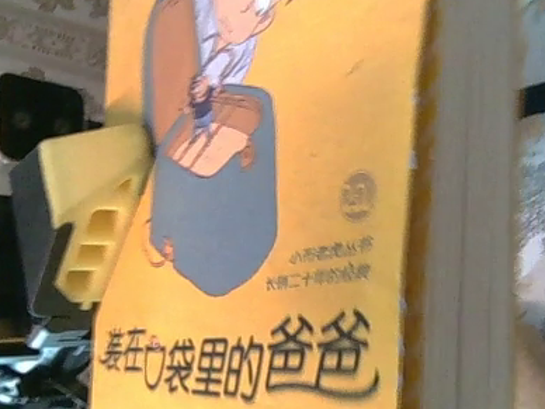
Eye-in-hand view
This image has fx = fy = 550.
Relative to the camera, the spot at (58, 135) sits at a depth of 10 inches.
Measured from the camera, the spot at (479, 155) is 4 inches away.
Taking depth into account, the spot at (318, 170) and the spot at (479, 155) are 1 inch apart.
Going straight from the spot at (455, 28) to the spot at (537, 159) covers 12 inches.
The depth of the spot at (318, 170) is 4 inches.
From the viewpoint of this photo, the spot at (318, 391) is 4 inches away.
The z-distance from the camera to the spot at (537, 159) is 15 inches.
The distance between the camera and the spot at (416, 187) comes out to 4 inches.
